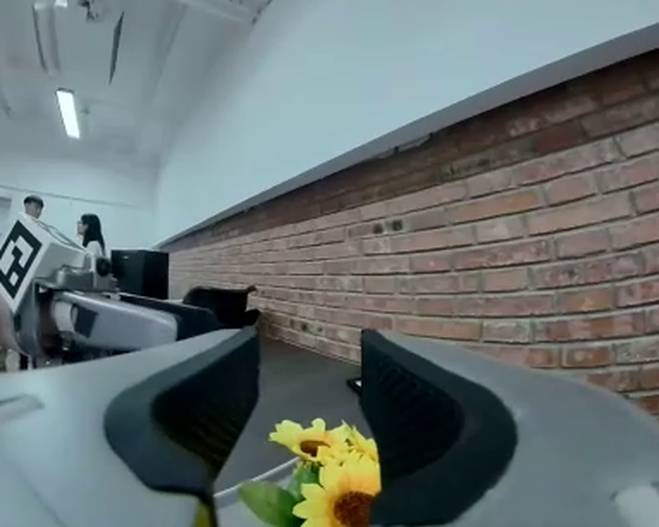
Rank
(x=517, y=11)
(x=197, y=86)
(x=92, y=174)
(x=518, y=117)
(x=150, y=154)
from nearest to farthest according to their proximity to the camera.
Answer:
(x=517, y=11)
(x=518, y=117)
(x=197, y=86)
(x=92, y=174)
(x=150, y=154)

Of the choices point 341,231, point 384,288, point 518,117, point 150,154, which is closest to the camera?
point 518,117

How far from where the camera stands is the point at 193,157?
77.43 inches

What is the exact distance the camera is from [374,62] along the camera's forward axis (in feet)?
2.00

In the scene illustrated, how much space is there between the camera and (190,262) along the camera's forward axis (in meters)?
2.34

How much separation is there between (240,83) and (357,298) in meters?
1.45

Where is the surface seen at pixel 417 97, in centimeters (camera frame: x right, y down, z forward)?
(22.2, -39.1, 53.3)

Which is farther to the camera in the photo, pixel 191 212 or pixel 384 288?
pixel 191 212

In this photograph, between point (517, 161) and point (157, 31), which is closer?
point (517, 161)

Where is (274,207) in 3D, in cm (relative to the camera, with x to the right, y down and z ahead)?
(-26.9, -26.9, 122.9)

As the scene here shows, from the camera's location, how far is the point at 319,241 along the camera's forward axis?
1.00m

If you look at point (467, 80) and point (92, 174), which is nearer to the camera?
point (467, 80)

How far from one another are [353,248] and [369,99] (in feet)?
1.56

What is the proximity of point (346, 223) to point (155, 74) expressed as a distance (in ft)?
9.06

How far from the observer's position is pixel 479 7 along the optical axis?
0.38 m

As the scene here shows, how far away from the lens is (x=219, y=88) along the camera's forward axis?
158.7cm

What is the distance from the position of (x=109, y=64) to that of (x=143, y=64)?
45.7 cm

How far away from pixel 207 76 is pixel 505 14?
254.7cm

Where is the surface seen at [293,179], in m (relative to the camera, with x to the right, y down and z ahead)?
(-0.134, -0.309, 0.925)

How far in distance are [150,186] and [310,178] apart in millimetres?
4065

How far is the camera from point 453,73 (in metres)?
0.46

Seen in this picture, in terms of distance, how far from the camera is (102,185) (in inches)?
121.63

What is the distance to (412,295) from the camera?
2.393 feet
